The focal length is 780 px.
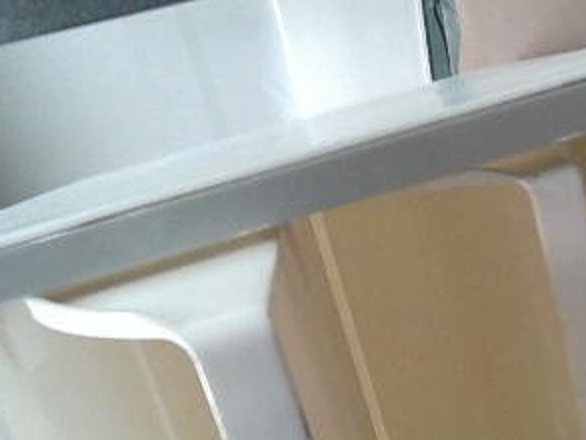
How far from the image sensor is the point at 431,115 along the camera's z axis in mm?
150

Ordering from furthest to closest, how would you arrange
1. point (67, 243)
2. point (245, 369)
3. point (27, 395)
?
1. point (27, 395)
2. point (67, 243)
3. point (245, 369)

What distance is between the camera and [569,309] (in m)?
0.168

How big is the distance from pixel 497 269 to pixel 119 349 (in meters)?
0.109

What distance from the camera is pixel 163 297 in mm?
141

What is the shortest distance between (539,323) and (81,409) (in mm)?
115

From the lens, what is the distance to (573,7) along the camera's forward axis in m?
0.374

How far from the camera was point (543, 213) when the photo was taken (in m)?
0.164

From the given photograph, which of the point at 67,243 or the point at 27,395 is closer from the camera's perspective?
the point at 67,243

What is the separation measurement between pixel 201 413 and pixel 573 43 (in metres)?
0.265

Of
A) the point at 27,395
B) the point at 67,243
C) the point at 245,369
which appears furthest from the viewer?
the point at 27,395

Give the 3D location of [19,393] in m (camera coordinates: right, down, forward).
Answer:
(-0.058, 0.038, 0.175)

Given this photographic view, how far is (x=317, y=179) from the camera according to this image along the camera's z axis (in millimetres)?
152

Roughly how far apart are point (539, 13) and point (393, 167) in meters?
0.316

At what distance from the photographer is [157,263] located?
15.6 centimetres

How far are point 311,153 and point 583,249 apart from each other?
64 millimetres

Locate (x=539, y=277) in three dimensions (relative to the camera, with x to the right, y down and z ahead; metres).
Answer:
(0.057, 0.013, 0.175)

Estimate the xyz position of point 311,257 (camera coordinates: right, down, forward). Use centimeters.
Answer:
(0.5, 1.0, 20.4)

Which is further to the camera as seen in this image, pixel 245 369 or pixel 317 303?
pixel 317 303

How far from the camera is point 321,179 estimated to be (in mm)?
152

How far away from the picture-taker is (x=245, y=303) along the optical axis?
12.5cm
